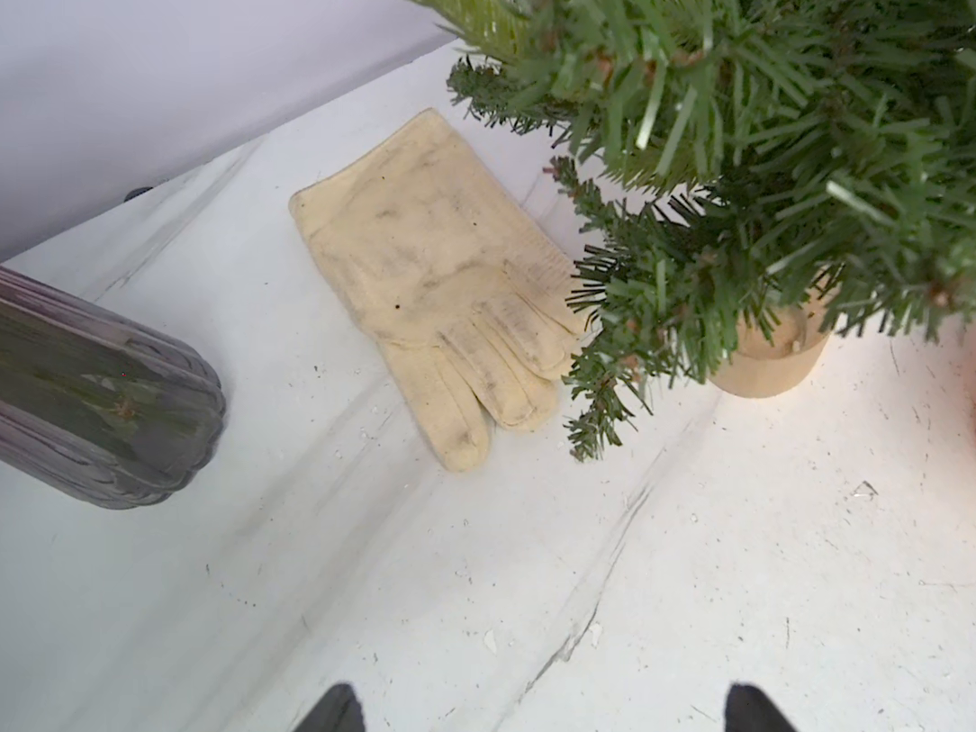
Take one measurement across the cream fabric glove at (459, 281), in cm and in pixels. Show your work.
Actual size ≈ 13.1 cm
Endpoints: (372, 339), (541, 229)
Size in the image = sqrt((541 - 372)^2 + (339 - 229)^2) = 202 px
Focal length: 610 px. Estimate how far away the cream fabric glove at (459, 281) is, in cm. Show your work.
Depth = focal length * actual size / size in the image = 610 * 13.1 / 202 = 39.6 cm
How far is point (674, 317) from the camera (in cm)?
12.9
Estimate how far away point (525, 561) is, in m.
0.335
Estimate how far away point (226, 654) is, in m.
0.342
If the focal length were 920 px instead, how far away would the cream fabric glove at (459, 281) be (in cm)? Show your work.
Depth = focal length * actual size / size in the image = 920 * 13.1 / 202 = 59.7 cm
